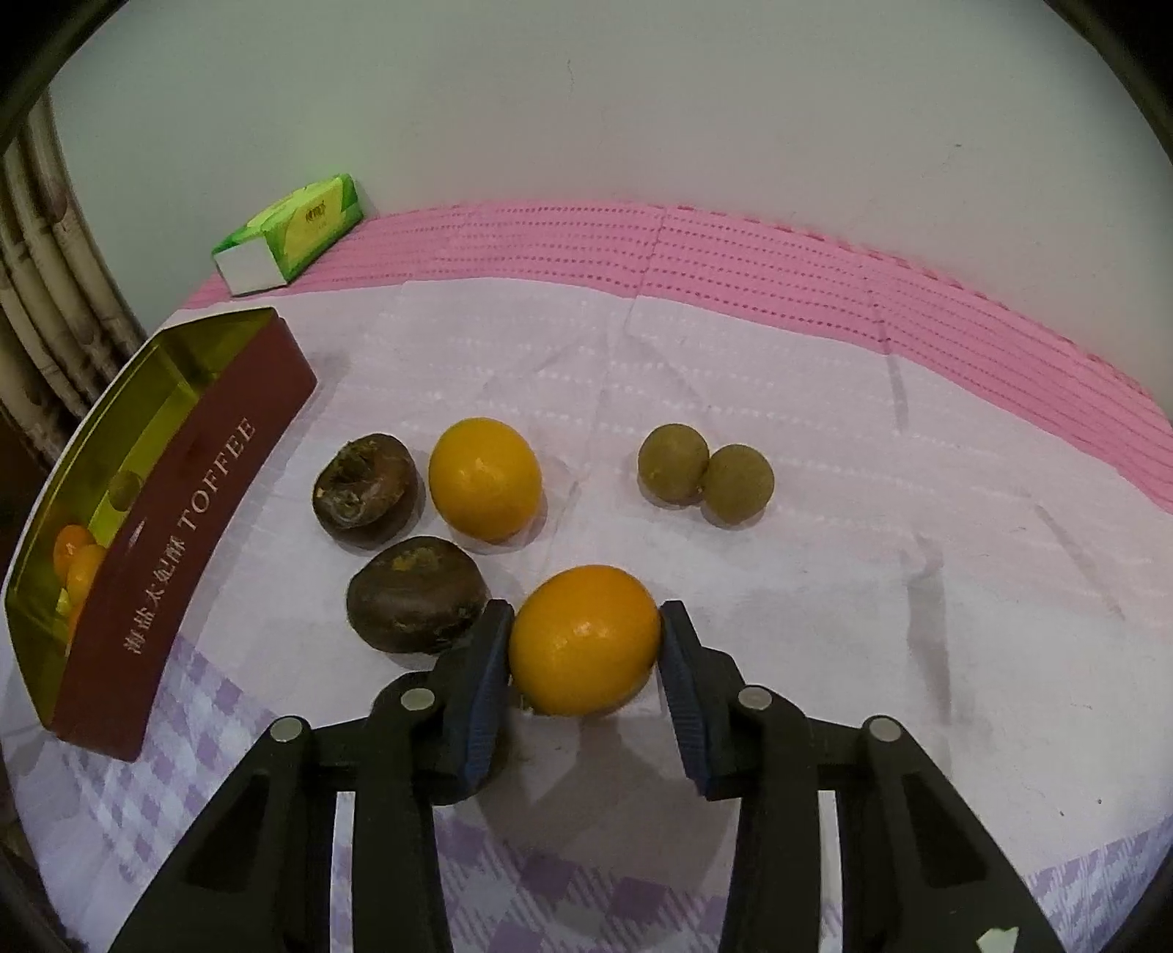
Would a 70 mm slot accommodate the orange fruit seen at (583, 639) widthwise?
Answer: Yep
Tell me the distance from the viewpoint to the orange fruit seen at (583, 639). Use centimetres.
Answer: 9.4 cm
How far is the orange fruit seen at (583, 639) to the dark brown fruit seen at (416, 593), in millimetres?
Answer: 48 mm
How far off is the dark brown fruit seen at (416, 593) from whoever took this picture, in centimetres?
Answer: 11.2 cm
